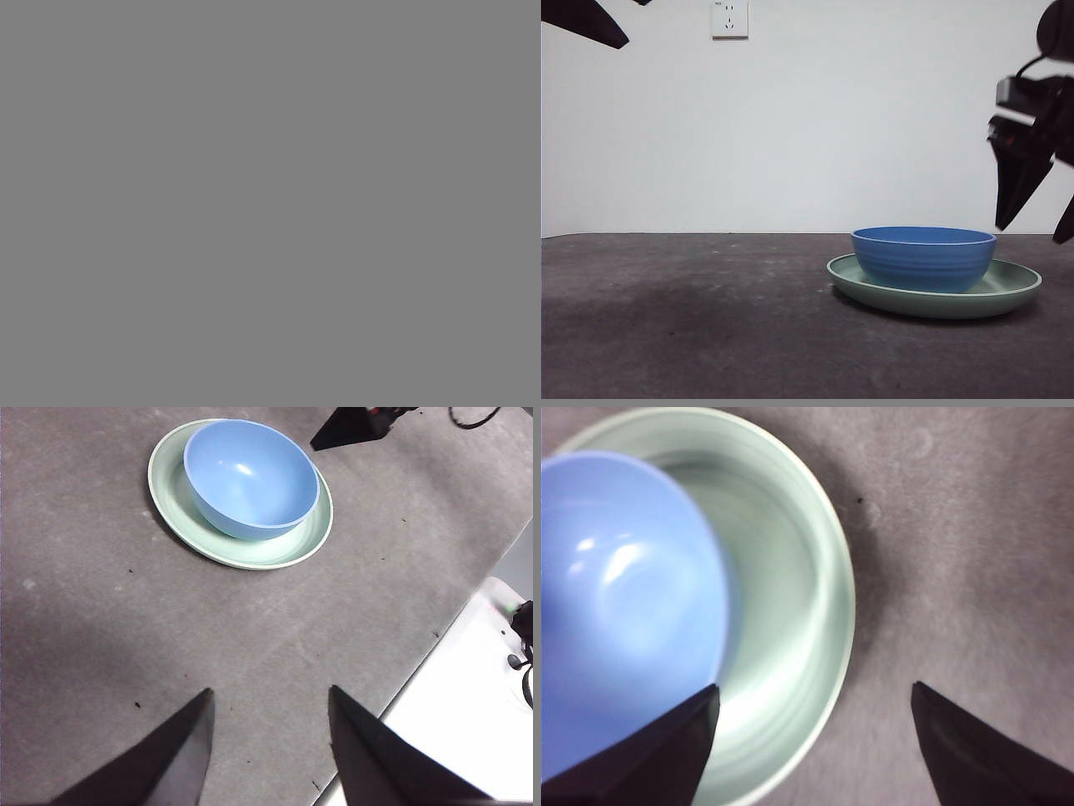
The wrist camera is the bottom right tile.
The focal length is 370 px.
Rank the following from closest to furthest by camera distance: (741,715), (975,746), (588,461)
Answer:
1. (975,746)
2. (588,461)
3. (741,715)

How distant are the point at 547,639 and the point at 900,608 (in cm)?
18.8

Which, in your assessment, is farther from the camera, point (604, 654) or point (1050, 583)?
point (604, 654)

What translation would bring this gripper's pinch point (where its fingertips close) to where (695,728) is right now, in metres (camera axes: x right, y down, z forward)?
(-0.033, 0.004, -0.021)

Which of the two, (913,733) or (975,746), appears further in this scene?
(913,733)

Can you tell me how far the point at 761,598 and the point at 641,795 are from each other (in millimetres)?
129

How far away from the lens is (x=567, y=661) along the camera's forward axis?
0.20 m

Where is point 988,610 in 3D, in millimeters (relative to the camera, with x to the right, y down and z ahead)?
(82, 3, 177)

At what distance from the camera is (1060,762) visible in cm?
16.6

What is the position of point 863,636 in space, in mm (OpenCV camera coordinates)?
(25, 16, 188)

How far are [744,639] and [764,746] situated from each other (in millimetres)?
55

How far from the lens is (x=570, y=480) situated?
0.17 meters

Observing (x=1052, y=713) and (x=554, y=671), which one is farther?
(x=554, y=671)

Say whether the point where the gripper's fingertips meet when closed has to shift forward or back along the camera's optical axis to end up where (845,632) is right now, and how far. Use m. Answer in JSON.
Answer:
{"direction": "forward", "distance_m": 0.042}

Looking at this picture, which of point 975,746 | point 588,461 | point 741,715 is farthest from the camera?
point 741,715

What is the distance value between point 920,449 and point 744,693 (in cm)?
15.4

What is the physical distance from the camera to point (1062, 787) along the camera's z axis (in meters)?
0.07

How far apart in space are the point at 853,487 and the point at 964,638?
0.09 metres

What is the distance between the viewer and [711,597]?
0.670 feet

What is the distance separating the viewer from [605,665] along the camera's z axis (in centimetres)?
20.6

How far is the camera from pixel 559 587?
206 mm

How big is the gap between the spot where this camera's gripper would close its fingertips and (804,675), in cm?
6.2

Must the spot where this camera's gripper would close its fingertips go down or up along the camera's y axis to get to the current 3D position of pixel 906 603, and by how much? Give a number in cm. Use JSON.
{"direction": "up", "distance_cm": 3.1}

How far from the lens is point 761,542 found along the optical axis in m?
0.20

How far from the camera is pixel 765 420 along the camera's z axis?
208 millimetres

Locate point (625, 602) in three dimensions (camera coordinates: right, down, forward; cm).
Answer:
(-10.7, -0.2, 21.5)

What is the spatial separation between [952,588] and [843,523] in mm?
63
